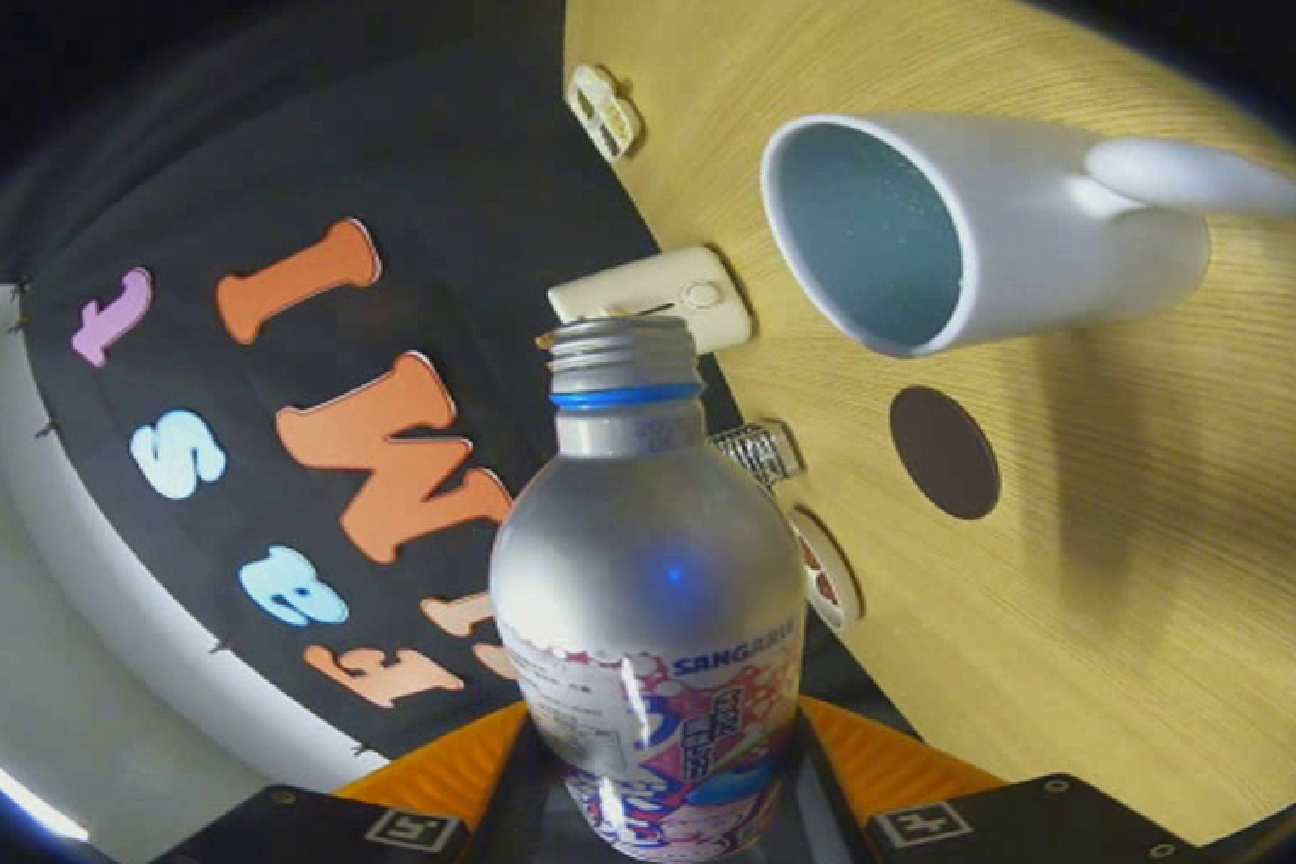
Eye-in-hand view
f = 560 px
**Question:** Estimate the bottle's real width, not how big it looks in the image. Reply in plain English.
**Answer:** Close to 57 mm.

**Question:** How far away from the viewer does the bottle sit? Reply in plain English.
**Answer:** That's 88 mm.

